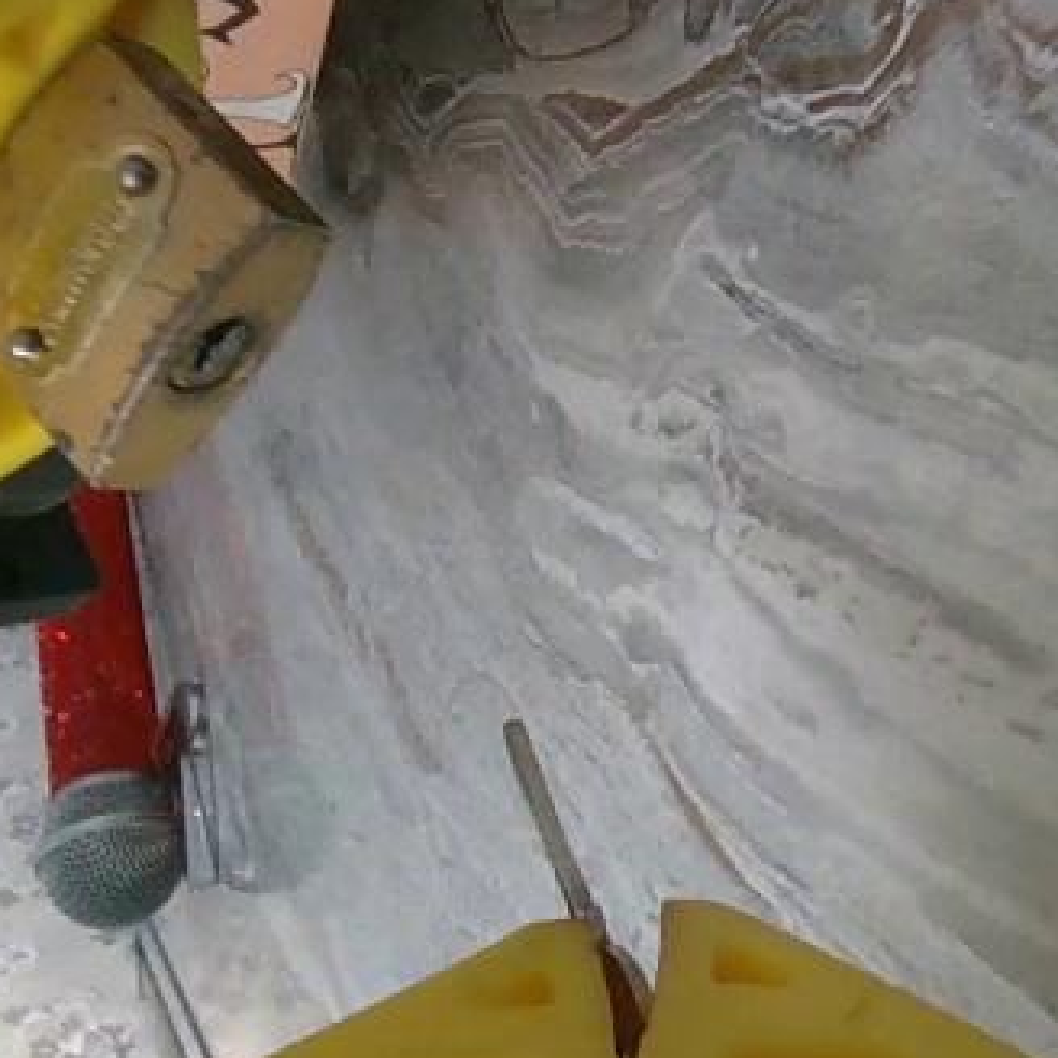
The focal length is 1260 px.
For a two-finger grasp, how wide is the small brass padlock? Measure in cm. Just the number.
2.8
